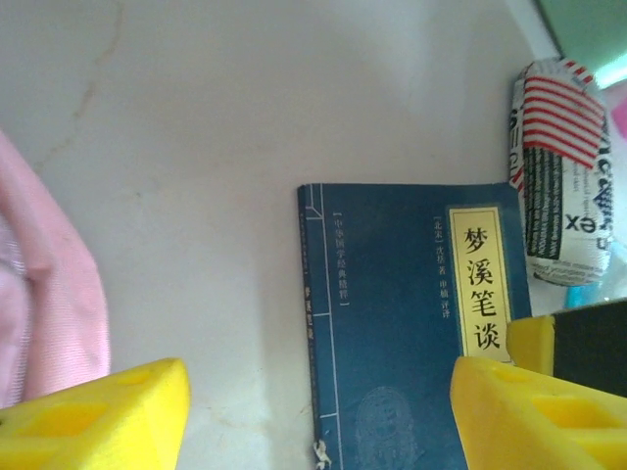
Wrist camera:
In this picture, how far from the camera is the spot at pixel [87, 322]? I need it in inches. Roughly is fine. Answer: 6 inches.
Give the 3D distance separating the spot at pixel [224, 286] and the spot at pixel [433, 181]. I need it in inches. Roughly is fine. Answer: 6 inches.
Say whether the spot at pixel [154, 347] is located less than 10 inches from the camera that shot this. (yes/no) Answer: Yes.
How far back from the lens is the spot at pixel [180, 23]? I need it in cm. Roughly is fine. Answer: 19 centimeters.
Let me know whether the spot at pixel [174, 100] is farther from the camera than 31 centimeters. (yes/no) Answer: No.
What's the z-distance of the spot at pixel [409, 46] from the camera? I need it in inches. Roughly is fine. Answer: 10 inches.
